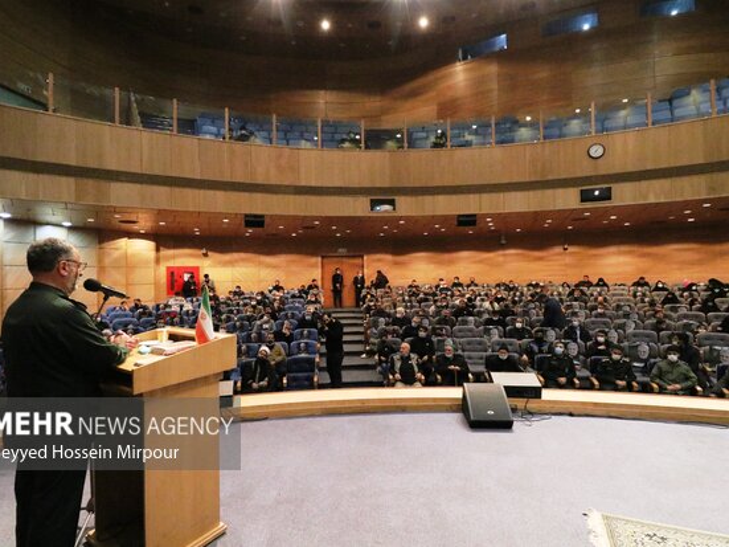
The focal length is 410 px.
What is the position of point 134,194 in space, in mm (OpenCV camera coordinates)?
(-5074, -1750, 9036)

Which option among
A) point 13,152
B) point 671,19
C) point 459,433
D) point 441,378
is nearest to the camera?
point 459,433

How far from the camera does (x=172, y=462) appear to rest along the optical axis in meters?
1.78

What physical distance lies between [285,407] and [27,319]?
2.39 meters

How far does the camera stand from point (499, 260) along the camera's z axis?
14634 mm

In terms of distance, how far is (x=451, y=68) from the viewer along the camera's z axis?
14.8 metres

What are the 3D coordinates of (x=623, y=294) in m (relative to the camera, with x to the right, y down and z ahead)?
(6.60, 0.54, 10.67)

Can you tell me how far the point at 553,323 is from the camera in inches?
301

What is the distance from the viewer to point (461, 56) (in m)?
14.8

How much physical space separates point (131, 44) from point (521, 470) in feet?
52.3

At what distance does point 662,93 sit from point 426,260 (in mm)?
8049

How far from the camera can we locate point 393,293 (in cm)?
1206

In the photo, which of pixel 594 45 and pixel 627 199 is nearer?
pixel 627 199

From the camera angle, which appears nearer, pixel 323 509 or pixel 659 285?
pixel 323 509

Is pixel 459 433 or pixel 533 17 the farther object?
pixel 533 17

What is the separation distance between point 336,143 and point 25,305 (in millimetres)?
10236

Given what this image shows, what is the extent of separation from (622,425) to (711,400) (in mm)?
945

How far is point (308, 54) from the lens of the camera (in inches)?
604

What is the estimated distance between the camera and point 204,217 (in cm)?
1072

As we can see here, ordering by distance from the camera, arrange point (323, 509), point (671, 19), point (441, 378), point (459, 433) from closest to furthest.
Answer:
1. point (323, 509)
2. point (459, 433)
3. point (441, 378)
4. point (671, 19)

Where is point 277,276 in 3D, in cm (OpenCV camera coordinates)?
(-313, 9, 1475)

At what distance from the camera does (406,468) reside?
8.83 feet

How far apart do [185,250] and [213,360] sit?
514 inches
